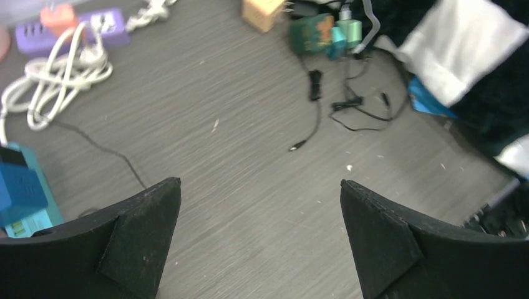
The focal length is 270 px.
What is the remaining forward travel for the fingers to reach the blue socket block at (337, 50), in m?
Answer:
0.375 meters
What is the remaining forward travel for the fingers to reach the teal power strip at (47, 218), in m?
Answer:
0.078 meters
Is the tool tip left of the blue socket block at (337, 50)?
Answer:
Yes
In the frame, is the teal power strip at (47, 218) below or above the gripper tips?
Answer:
Below
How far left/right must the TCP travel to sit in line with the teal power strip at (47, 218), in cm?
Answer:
28.8 centimeters left
